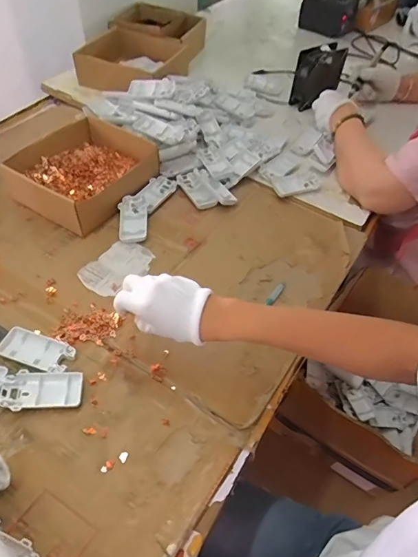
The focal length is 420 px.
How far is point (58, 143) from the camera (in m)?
0.713
